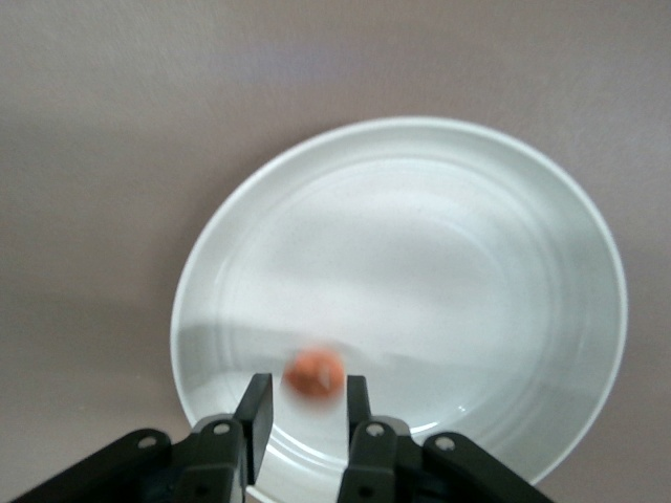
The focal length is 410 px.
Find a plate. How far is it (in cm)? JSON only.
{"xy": [439, 262], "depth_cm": 18.7}
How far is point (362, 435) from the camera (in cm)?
11.5
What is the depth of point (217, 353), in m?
0.18
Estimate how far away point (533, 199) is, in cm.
16.9
